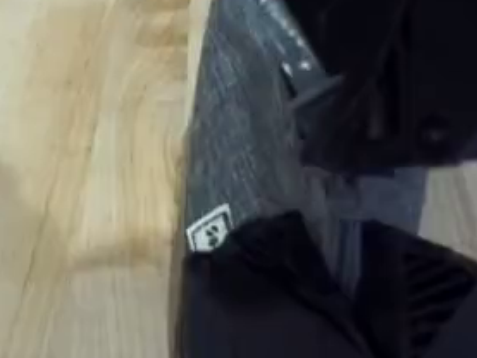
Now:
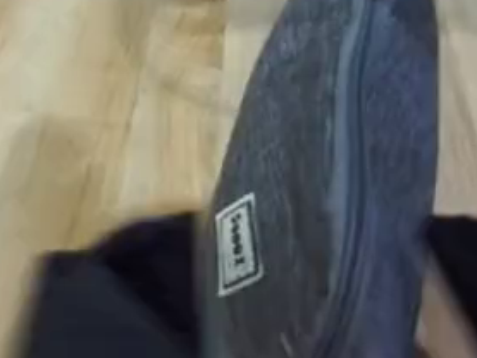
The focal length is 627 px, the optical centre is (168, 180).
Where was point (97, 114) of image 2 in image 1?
[56, 138]
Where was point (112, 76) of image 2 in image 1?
[72, 96]
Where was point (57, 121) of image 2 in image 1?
[14, 148]
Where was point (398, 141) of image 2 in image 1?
hidden
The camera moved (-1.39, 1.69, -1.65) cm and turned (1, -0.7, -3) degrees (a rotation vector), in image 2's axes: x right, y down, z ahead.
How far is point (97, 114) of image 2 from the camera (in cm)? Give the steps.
Same point in image 1: (56, 138)
Lens distortion: small
With the camera's turn undone = (56, 138) rotated by (-1, 0.7, 3) degrees = (66, 143)
Disparity in x = 66 − 97 = -31 px
Pixels from centre = 66 − 168 = -102 px
Depth = (focal length × move right − pixels from centre × move ahead) ÷ disparity = (627 × (-1.39) − (-102) × (-1.65)) ÷ (-31) = (-871.53 − 168.3) ÷ (-31) = -1039.83 ÷ (-31) = 33.5 cm
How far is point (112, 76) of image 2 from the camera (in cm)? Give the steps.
Same point in image 1: (72, 96)
Lens distortion: small
With the camera's turn undone = (72, 96) rotated by (-1, 0.7, 3) degrees = (84, 103)
Disparity in x = 84 − 112 = -28 px
Pixels from centre = 84 − 168 = -84 px
Depth = (focal length × move right − pixels from centre × move ahead) ÷ disparity = (627 × (-1.39) − (-84) × (-1.65)) ÷ (-28) = (-871.53 − 138.6) ÷ (-28) = -1010.13 ÷ (-28) = 36.1 cm
